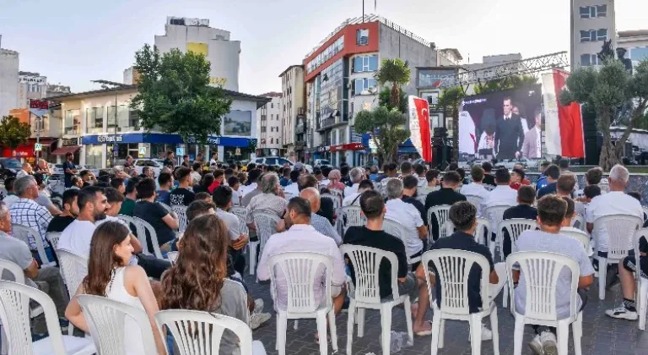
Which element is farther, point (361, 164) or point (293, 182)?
point (361, 164)

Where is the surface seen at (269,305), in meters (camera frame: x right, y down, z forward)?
(-0.69, 1.63, 6.99)

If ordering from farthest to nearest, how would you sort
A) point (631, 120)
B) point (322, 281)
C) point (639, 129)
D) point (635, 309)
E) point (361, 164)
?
point (361, 164) > point (639, 129) > point (631, 120) > point (635, 309) > point (322, 281)

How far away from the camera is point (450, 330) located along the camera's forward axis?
593cm

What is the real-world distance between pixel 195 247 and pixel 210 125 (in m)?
32.4

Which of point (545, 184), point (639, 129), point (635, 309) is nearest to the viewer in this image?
point (635, 309)

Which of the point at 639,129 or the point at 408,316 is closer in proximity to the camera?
the point at 408,316

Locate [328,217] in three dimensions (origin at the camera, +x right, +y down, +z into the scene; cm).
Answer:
(7, 60, 820)

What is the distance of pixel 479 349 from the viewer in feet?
15.0

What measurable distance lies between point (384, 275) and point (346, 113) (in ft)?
185

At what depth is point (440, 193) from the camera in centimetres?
835

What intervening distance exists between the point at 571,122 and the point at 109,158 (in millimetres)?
36491

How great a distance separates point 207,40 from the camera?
58656mm

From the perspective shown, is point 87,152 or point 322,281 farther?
point 87,152

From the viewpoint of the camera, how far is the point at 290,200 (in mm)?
5137

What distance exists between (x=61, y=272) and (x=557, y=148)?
54.3 ft

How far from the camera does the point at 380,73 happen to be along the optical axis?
4556 centimetres

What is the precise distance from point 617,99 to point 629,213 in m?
15.7

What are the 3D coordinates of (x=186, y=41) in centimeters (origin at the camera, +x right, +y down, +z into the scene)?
(-1460, -1442, 5828)

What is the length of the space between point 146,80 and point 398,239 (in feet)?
106

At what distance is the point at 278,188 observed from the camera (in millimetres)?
8188

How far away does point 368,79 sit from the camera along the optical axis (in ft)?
194

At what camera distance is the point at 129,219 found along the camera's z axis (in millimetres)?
7039
